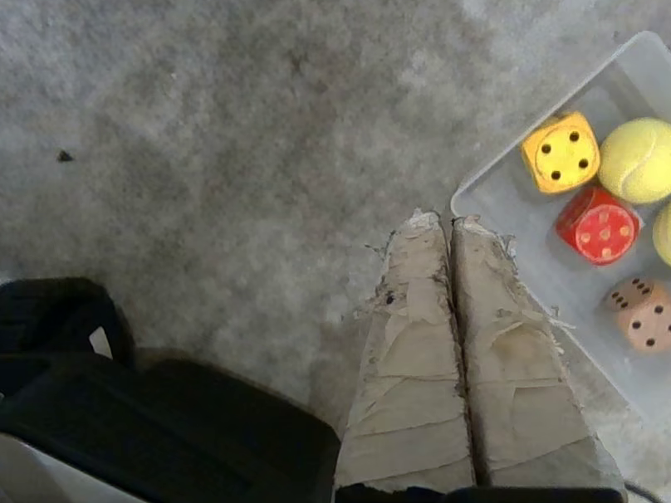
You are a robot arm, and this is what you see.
**How wide do my fingers need to spread to hold the red die?**
It measures about 5.8 centimetres.

